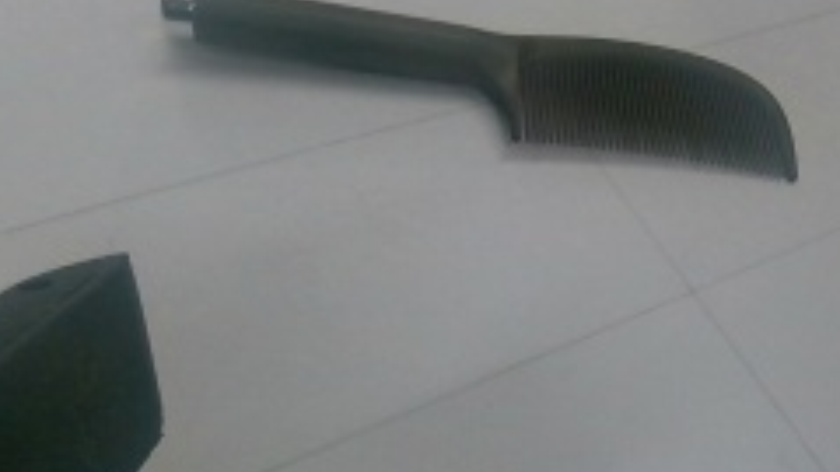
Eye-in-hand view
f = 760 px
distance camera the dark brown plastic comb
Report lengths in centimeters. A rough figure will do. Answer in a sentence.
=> Its depth is about 26 cm.
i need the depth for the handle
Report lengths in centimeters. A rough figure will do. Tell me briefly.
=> 24 cm from the camera.
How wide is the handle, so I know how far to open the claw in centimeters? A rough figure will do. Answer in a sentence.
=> It measures about 2 cm.
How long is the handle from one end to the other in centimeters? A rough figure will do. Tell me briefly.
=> About 11 cm.
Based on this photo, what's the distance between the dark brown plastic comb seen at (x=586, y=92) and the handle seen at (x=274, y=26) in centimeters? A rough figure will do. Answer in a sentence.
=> That's roughly 11 cm.
